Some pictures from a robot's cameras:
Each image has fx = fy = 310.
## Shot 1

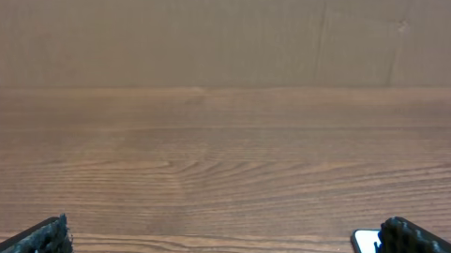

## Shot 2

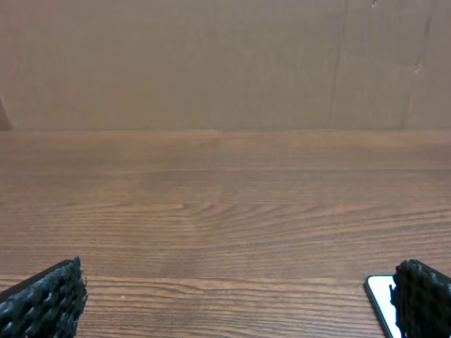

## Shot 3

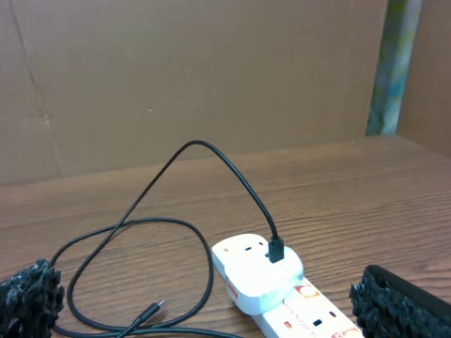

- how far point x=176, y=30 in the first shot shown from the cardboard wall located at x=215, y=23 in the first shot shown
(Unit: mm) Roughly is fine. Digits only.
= 74
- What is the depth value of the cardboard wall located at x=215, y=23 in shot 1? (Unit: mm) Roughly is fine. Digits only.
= 563
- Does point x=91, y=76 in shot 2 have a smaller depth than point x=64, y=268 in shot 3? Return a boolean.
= false
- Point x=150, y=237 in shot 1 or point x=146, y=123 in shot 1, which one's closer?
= point x=150, y=237 in shot 1
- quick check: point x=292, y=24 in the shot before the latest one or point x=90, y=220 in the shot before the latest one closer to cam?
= point x=90, y=220 in the shot before the latest one
